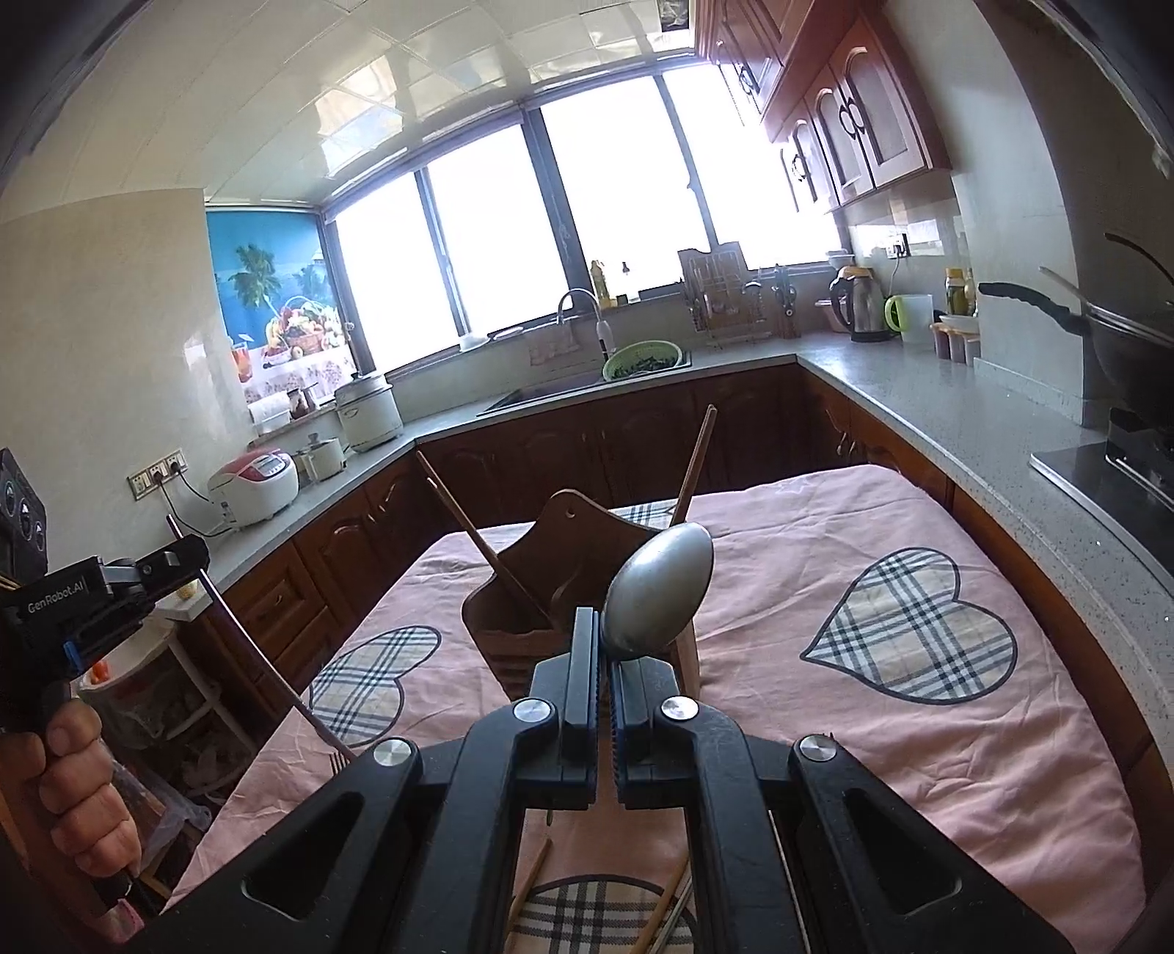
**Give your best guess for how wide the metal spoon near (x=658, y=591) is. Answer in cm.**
Approximately 2.0 centimetres.

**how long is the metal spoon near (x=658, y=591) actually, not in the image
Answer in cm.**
Maybe 3.8 centimetres.

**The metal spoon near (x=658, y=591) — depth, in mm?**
I'd estimate 96 millimetres.

